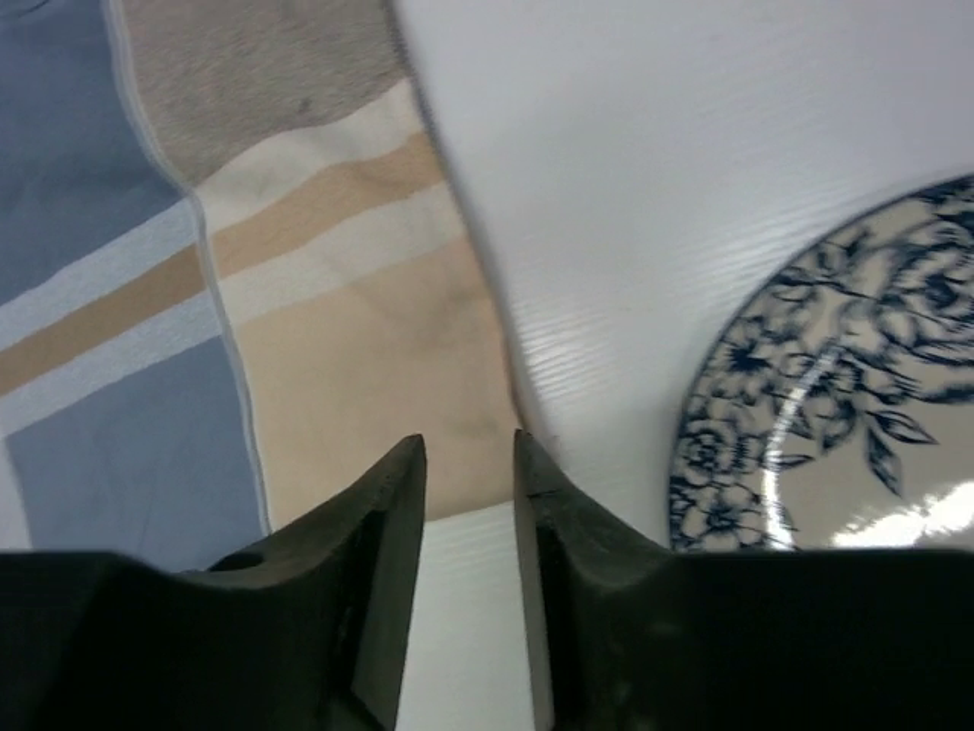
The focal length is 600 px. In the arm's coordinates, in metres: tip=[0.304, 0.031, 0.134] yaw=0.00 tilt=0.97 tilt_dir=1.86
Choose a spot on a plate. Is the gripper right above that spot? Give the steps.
Plate: pixel (827, 430)
Spot straight below the gripper: (577, 424)
Gap right in the image ≈ 0.091 m
Gap up in the image ≈ -0.001 m
Image right, in the arm's axes = (cos(yaw), sin(yaw)) = (cos(0.00), sin(0.00)) = (1.000, 0.000)
Image up, in the arm's axes = (-sin(yaw), cos(yaw)) = (0.000, 1.000)
Move = gap right * image right + gap up * image up = 0.091 * (1.000, 0.000) + (-0.001) * (0.000, 1.000) = (0.091, -0.001) m
Target = tip + move = (0.304, 0.031) + (0.091, -0.001) = (0.395, 0.030) m
Length of the move = sqrt(0.091^2 + (-0.001)^2) = 0.091 m
Lined up (within 0.02 m)? 0.091 >= 0.02, so no
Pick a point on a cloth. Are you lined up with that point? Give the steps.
Cloth: pixel (245, 297)
Spot straight below the gripper: (577, 424)
Gap right in the image ≈ -0.171 m
Gap up in the image ≈ 0.063 m
Image right, in the arm's axes = (cos(yaw), sin(yaw)) = (cos(0.00), sin(0.00)) = (1.000, 0.000)
Image up, in the arm's axes = (-sin(yaw), cos(yaw)) = (0.000, 1.000)
Move = gap right * image right + gap up * image up = -0.171 * (1.000, 0.000) + 0.063 * (0.000, 1.000) = (-0.171, 0.063) m
Target = tip + move = (0.304, 0.031) + (-0.171, 0.063) = (0.133, 0.094) m
Length of the move = sqrt((-0.171)^2 + 0.063^2) = 0.182 m
Lined up (within 0.02 m)? 0.182 >= 0.02, so no
